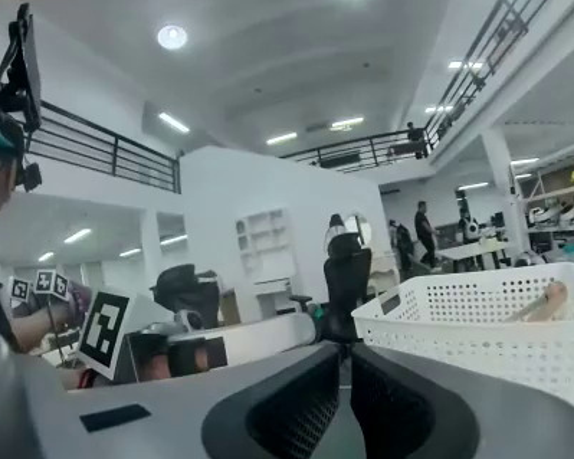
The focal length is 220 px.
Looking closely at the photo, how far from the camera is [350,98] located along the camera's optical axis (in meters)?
5.980

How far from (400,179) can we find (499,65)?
3.007 meters

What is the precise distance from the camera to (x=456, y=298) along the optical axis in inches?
14.41

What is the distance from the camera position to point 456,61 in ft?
12.546

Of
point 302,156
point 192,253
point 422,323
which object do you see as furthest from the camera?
point 302,156

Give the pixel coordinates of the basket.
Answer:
[488, 324]

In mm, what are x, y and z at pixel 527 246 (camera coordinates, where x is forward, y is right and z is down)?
(1837, 3248, 207)

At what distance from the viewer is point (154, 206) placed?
13.760 feet

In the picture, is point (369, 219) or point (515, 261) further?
point (369, 219)

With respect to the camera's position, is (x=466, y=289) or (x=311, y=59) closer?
(x=466, y=289)

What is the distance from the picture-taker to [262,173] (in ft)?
13.376

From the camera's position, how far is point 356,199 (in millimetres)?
3534

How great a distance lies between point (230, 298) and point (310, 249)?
1.575 metres

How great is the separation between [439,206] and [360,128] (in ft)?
13.778

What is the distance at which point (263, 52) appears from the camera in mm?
4346

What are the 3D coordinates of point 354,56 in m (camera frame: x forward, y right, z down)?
(4.448, 1.425, -4.328)

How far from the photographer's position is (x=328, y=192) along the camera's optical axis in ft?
12.082

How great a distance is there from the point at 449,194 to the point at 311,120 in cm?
506.6

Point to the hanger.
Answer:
(544,301)
